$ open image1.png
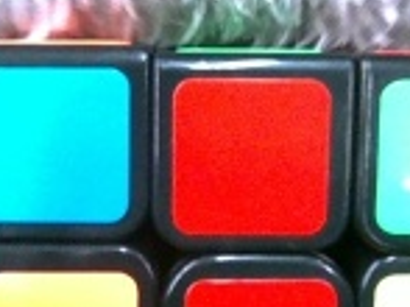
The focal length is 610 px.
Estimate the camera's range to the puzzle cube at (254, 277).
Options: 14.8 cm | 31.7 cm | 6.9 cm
6.9 cm
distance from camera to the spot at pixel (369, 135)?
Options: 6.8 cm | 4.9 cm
6.8 cm
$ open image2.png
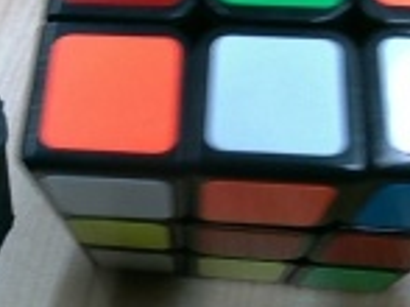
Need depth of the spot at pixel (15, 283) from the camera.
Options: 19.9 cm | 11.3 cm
11.3 cm
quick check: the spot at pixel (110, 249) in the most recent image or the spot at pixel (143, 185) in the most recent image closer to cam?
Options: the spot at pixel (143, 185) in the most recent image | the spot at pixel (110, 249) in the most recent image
the spot at pixel (143, 185) in the most recent image
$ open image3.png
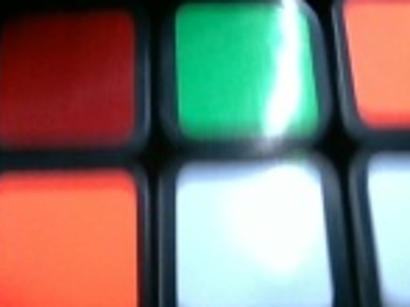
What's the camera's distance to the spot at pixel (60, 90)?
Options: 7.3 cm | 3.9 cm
7.3 cm
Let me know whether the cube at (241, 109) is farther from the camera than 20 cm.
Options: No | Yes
No
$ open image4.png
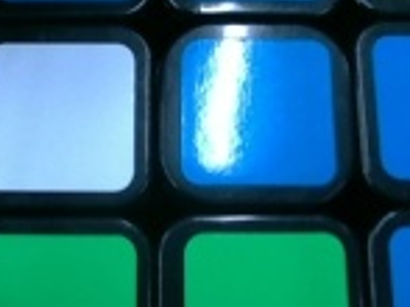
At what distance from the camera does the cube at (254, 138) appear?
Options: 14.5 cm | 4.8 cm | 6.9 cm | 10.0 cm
6.9 cm
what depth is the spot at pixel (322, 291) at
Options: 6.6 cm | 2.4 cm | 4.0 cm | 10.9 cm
6.6 cm
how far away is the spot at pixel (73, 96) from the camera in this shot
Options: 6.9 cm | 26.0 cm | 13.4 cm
6.9 cm
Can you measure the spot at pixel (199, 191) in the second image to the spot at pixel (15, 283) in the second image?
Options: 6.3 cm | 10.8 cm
6.3 cm
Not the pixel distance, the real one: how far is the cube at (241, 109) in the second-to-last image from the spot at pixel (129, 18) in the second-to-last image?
1.9 cm.
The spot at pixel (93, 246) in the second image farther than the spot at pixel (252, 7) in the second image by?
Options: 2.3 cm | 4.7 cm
2.3 cm
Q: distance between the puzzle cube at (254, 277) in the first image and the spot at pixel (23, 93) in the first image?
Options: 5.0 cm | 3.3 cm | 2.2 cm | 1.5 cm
3.3 cm
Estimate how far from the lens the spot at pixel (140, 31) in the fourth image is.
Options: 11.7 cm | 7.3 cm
7.3 cm
